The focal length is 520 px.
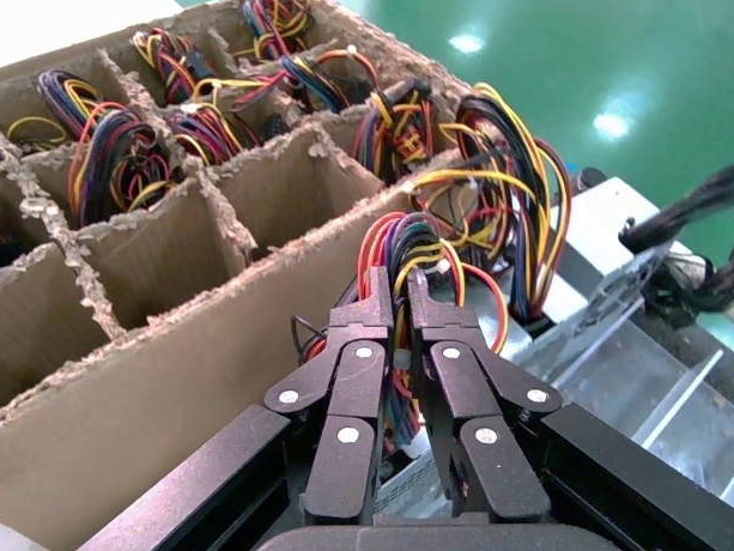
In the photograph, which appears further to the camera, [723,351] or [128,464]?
[723,351]

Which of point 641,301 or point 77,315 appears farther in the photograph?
point 641,301

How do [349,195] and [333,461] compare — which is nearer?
[333,461]

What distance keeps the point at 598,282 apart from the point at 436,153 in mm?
158

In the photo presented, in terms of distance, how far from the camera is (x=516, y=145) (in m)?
0.286

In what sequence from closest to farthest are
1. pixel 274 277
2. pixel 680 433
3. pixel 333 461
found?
pixel 333 461 → pixel 274 277 → pixel 680 433

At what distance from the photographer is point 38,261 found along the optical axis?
29.6cm

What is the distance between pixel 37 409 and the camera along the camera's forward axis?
23.4cm

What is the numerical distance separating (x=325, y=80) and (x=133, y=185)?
155 millimetres

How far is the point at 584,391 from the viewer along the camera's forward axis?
0.442 m

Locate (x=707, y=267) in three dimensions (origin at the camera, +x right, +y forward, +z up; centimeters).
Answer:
(28.1, 43.1, 0.6)

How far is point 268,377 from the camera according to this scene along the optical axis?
341 millimetres

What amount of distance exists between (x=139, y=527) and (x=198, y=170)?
0.290 m

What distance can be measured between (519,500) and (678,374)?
0.460 meters

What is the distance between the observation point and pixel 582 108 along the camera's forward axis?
181.2cm

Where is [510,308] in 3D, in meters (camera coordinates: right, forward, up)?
(0.085, 0.311, -0.020)

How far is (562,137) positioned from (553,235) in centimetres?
160.0

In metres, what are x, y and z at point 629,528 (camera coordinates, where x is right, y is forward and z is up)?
(0.041, 0.082, -0.040)

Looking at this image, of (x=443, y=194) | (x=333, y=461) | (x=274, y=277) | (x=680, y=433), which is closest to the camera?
(x=333, y=461)

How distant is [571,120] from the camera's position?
1.767 metres

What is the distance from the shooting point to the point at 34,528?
0.274m

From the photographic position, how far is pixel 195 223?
13.93 inches

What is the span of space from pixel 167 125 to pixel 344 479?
342mm
